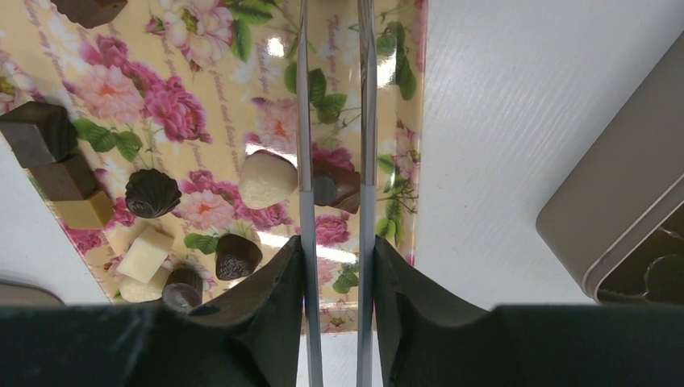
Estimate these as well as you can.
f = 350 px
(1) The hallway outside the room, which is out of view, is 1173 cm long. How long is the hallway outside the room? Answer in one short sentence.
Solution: The hallway is 1173 cm long.
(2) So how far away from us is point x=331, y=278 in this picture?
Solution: ~25.4cm.
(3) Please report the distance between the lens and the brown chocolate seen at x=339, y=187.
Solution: ~19.4cm.
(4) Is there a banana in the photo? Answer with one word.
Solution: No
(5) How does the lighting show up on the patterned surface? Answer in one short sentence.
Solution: Bright light reflects off the glossy surface in white glare spots.
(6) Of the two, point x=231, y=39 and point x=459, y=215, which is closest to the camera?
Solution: Point x=231, y=39.
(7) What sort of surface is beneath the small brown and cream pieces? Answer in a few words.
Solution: A glossy floral-patterned mat or tray
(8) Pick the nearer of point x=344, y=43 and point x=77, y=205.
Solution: Point x=344, y=43.
